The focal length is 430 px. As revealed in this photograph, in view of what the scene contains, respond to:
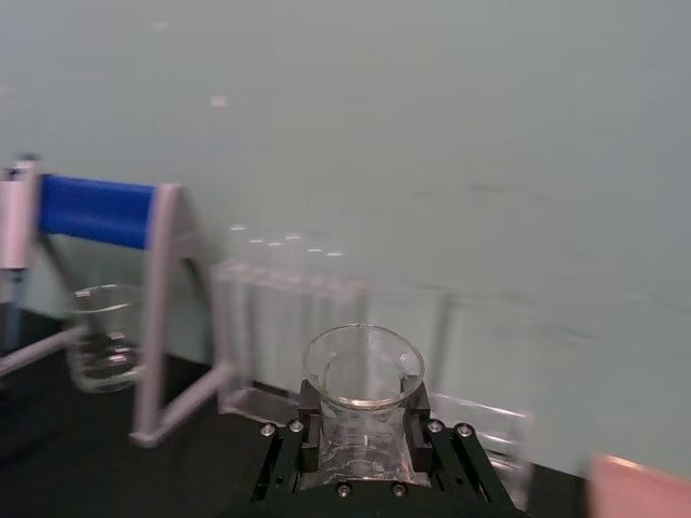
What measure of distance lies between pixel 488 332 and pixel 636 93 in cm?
24.1

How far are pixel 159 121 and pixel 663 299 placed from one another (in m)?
0.565

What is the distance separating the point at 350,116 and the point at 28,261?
415mm

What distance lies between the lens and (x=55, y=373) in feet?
1.865

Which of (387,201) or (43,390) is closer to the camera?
(387,201)

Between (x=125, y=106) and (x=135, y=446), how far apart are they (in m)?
0.408

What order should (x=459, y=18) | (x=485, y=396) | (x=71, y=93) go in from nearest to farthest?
(x=459, y=18)
(x=485, y=396)
(x=71, y=93)

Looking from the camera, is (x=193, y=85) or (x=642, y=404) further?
(x=193, y=85)

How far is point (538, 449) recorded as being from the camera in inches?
17.31

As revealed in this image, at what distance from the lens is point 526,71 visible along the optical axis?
352mm

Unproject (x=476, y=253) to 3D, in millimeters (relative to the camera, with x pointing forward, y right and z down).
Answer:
(411, 129, -6)

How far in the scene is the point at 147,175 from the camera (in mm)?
555

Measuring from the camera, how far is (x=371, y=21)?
1.279 feet

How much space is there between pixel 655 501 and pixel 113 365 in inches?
22.77

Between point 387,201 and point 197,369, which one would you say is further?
point 197,369

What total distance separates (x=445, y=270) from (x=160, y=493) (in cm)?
34.5

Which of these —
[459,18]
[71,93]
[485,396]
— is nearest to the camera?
[459,18]

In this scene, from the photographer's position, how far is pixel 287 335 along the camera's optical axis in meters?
0.525

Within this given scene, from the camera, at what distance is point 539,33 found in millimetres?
341

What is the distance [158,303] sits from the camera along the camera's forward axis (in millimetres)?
434

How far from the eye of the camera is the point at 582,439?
1.372 feet

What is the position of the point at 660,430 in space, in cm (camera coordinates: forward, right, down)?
(38.7, 29.1, 15.7)

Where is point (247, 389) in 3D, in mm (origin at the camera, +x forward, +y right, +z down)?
(537, -120, 165)
